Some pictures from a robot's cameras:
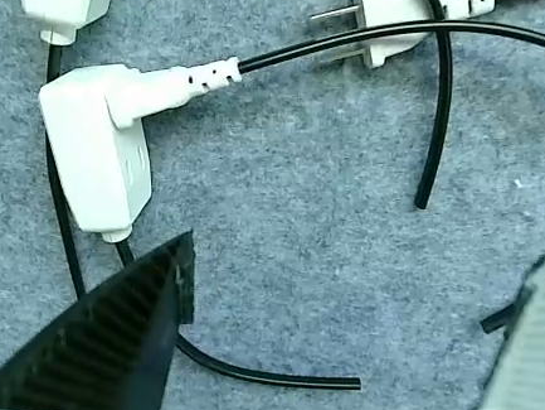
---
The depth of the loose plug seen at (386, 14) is 6 inches.
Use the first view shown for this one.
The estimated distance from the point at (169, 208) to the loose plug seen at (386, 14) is 4 inches.
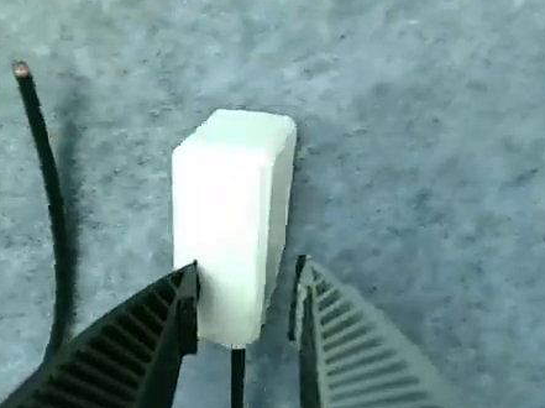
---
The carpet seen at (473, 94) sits 5 inches from the camera.
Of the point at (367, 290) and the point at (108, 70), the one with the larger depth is the point at (367, 290).
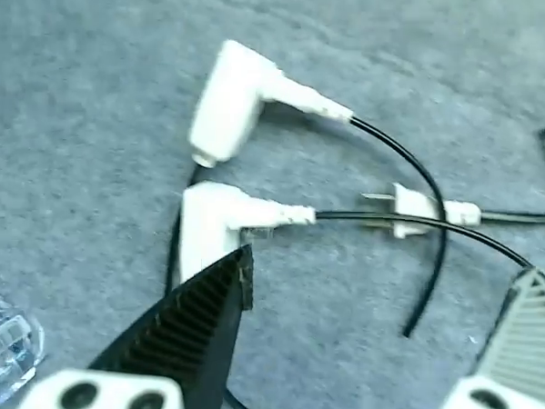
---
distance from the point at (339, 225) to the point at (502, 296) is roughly 3 inches
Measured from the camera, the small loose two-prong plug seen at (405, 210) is 7 inches away.
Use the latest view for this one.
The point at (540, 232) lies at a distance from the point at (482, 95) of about 3 inches.
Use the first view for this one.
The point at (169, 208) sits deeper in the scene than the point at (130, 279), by 4 inches.
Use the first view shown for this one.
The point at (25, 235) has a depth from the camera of 8 inches.
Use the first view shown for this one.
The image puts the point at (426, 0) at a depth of 6 inches.
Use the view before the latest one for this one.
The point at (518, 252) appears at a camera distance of 6 inches.
